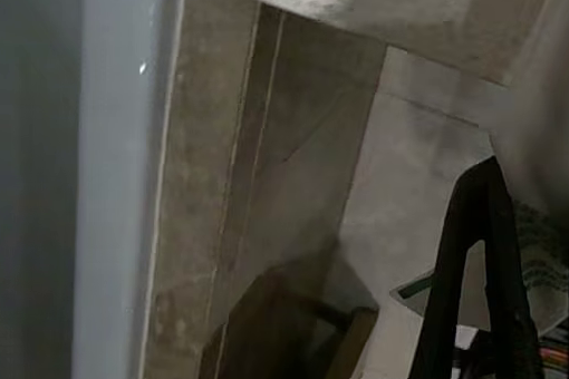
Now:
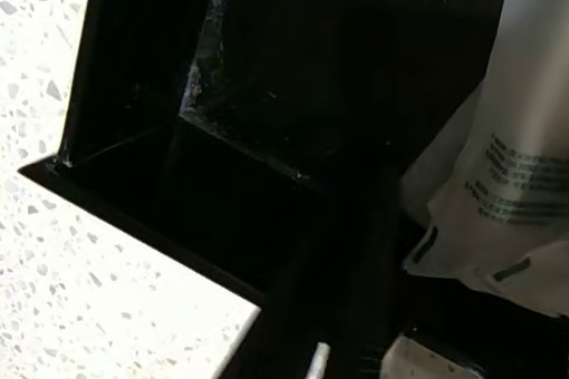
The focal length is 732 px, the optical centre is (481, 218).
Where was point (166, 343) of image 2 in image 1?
out of view
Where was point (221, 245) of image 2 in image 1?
out of view
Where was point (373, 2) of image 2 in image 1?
out of view
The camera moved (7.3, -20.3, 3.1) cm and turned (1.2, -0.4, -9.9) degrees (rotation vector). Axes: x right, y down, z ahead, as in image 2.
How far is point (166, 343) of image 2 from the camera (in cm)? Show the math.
Match in image 1: out of view, so can't triangulate
Estimated depth ≈ 23.8 cm
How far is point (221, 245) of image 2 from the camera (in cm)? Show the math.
Match in image 1: out of view, so can't triangulate
Estimated depth ≈ 15.4 cm
